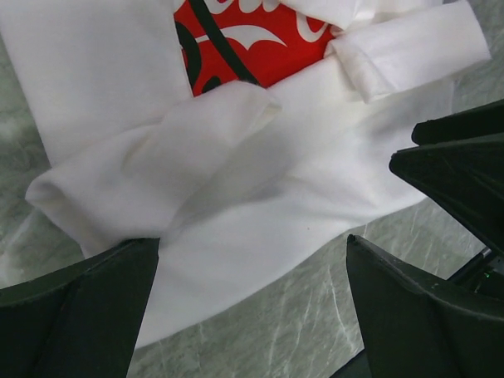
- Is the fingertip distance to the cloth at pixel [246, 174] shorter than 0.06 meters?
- yes
